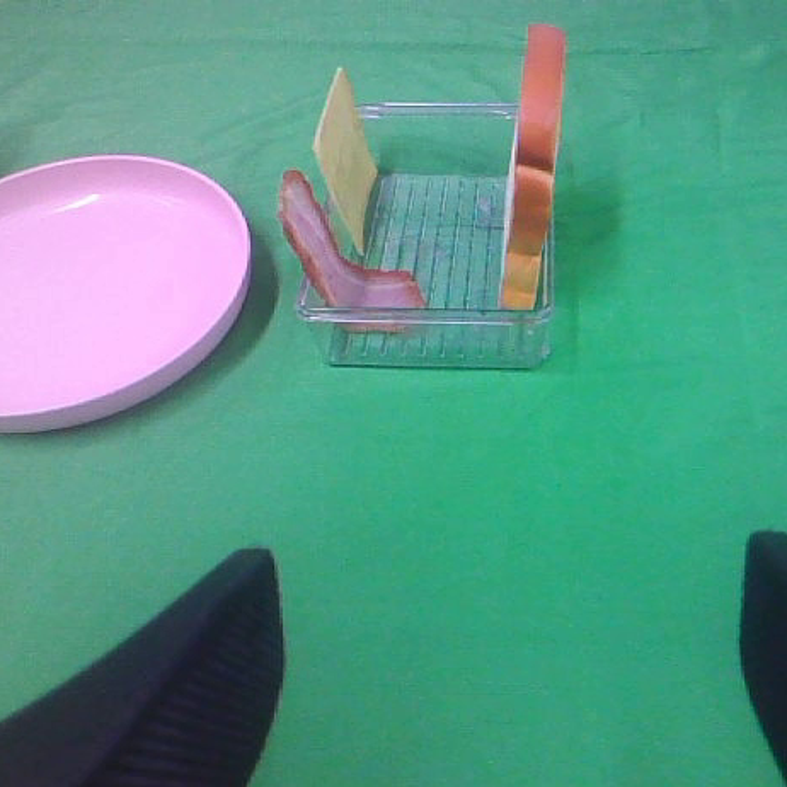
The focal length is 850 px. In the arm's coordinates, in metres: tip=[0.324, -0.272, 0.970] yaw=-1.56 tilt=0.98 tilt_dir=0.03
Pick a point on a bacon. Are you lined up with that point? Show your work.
Bacon: pixel (343, 281)
Spot straight below the gripper: below the image
Gap right in the image ≈ -0.090 m
Gap up in the image ≈ 0.283 m
Image right, in the arm's axes = (cos(yaw), sin(yaw)) = (cos(-1.56), sin(-1.56)) = (0.011, -1.000)
Image up, in the arm's axes = (-sin(yaw), cos(yaw)) = (1.000, 0.011)
Move = gap right · image right + gap up · image up = -0.090 · (0.011, -1.000) + 0.283 · (1.000, 0.011) = (0.282, 0.093) m
Target = tip + move = (0.324, -0.272) + (0.282, 0.093) = (0.606, -0.179) m
Length of the move = √(0.282² + 0.093²) = 0.297 m
Lined up (within 0.02 m)? 0.297 ≥ 0.02, so no
